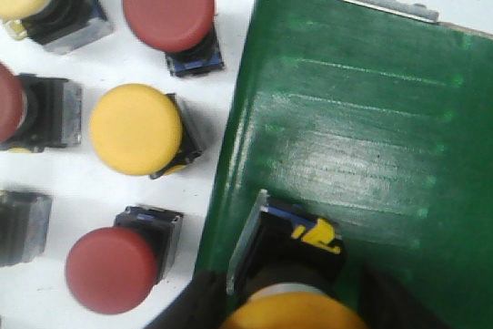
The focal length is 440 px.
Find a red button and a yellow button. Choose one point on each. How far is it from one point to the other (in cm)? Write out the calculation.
Red button: at (112, 268), depth ≈ 19.3 cm
Yellow button: at (134, 125), depth ≈ 18.8 cm
Offset across the image ≈ 6.2 cm
Depth offset = 19.3 - 18.8 = 0.5 cm
Total distance = √(offset across the image² + depth offset²) = √(6.2² + 0.5²) = 6.2 cm
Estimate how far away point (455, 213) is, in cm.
20.4
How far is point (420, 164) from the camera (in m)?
0.201
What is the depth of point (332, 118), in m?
0.198
